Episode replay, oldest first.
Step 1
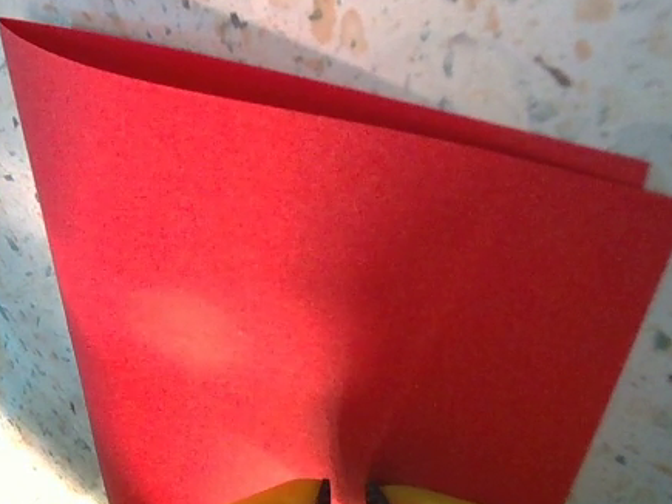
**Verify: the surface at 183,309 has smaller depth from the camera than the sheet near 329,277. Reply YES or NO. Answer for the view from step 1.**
NO

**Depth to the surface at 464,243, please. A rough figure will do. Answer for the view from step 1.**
63 millimetres

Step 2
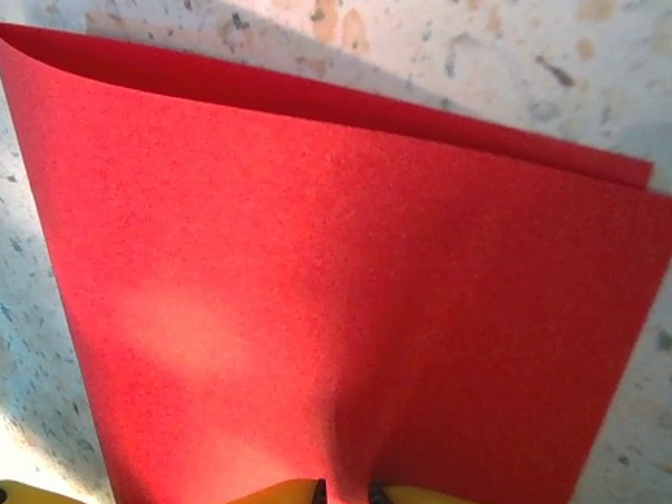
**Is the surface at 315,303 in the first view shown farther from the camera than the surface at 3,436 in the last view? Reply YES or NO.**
NO

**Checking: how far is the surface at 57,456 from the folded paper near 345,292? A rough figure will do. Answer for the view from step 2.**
132 millimetres

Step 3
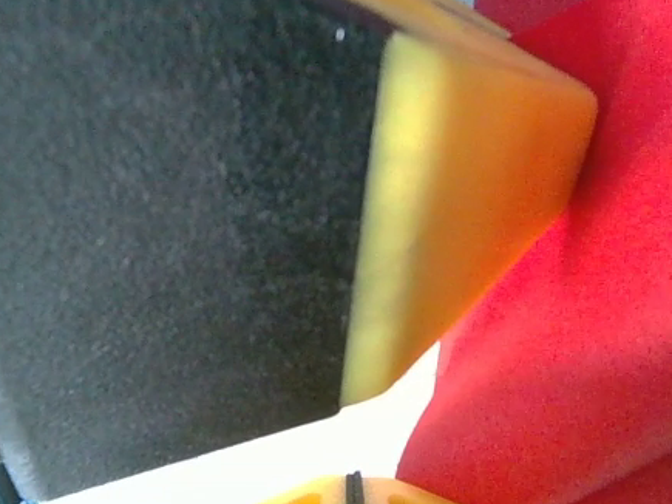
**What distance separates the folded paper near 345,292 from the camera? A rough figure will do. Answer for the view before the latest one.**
75 millimetres

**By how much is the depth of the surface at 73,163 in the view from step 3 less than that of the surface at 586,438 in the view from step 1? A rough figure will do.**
25 millimetres

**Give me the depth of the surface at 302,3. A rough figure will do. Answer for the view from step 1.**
67 millimetres

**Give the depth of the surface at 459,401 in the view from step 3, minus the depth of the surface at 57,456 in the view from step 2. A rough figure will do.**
-81 millimetres

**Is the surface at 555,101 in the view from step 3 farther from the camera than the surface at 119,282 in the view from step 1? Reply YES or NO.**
NO

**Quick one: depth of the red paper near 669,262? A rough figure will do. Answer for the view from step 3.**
65 millimetres

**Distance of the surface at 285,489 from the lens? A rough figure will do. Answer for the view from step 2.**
82 millimetres

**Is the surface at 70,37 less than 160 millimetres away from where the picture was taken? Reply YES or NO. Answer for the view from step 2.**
YES

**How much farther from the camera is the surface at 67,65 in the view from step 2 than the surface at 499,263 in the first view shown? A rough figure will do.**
26 millimetres

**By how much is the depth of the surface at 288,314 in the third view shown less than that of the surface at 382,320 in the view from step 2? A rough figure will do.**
25 millimetres

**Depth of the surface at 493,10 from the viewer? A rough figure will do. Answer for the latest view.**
83 millimetres

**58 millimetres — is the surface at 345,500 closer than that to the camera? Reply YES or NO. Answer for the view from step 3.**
NO

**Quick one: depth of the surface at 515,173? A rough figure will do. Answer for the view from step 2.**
58 millimetres

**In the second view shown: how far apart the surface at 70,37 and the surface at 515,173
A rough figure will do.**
66 millimetres

